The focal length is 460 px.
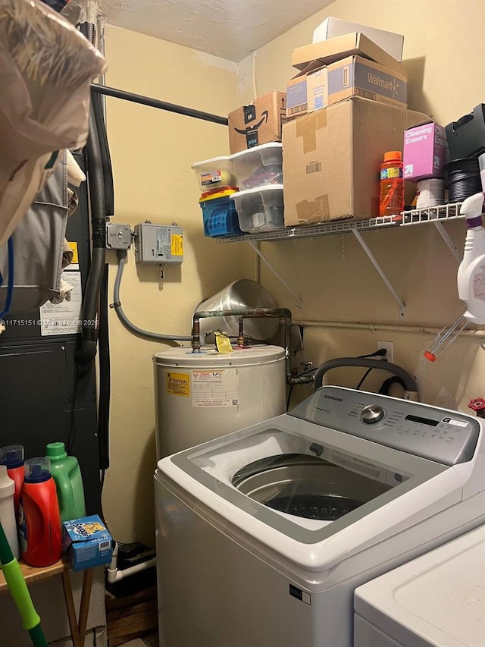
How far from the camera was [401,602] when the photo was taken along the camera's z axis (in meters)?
0.86

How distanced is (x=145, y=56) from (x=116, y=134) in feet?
1.37

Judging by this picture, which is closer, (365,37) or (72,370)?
(365,37)

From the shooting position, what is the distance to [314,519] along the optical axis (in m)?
1.17

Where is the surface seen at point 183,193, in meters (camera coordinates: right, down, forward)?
(-0.29, -0.64, 2.28)

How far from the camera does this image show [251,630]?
104cm

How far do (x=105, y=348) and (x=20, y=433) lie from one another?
482 millimetres

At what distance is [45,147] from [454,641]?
3.17 feet

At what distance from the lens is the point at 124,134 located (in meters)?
2.10

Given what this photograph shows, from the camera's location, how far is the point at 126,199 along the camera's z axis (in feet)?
6.93

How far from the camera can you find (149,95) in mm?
2172

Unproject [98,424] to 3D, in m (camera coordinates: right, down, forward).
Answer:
(-0.62, 0.43, 1.99)

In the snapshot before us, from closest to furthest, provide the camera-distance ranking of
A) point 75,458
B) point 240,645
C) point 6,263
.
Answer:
point 6,263 → point 240,645 → point 75,458

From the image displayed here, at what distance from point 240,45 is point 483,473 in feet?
7.11

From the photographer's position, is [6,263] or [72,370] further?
[72,370]

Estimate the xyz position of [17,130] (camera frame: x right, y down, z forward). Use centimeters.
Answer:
(-27, -23, 55)

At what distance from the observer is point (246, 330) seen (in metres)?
2.11

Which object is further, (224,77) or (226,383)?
(224,77)

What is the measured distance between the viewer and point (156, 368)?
1814 mm

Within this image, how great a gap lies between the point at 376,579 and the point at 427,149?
1.10 m

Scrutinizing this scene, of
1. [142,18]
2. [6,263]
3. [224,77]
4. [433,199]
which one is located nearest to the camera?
[6,263]

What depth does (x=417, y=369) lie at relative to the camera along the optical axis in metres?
1.67

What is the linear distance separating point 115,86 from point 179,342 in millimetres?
1202
